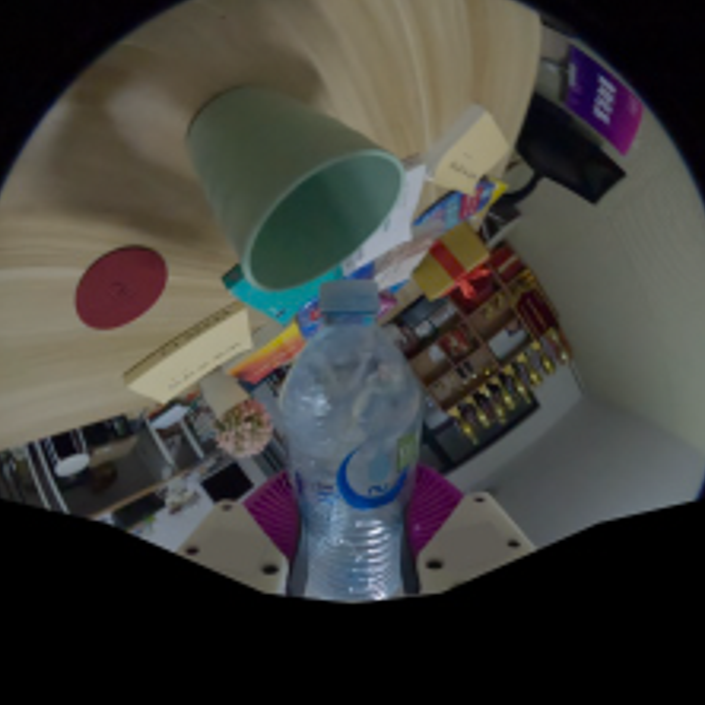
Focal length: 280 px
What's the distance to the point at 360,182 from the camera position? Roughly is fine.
Approx. 5 inches.

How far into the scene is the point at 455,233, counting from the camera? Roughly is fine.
Approx. 25 inches.

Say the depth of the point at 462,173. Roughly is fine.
Approx. 13 inches.

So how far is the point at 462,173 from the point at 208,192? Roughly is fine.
Approx. 15 inches.

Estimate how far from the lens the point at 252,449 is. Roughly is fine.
Approx. 18 inches.

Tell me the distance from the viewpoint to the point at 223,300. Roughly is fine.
Approx. 12 inches.

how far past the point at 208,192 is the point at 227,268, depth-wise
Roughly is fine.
Approx. 6 inches.

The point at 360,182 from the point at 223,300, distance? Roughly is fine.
Approx. 10 inches.

